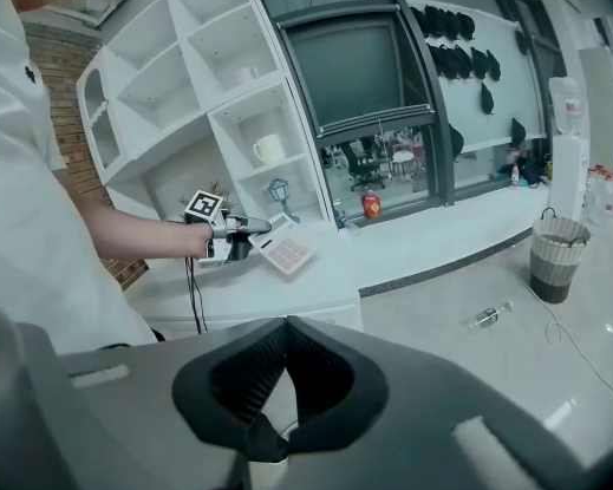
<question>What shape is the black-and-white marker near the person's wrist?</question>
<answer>Roughly square.</answer>
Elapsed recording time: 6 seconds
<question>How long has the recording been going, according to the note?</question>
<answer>The recording has been going for 6 seconds.</answer>
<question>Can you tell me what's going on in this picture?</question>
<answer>Beside a white shelving unit in a room with large windows, a person is using a hand-held gripper to hold a pale, flat object with buttons, while the dark jaws of another gripper fill the foreground.</answer>
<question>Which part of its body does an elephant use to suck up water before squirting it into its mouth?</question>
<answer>An elephant uses its trunk to suck up water.</answer>
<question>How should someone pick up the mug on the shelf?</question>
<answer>By its handle, keeping it upright.</answer>
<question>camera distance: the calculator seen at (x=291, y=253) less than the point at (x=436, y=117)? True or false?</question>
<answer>true</answer>
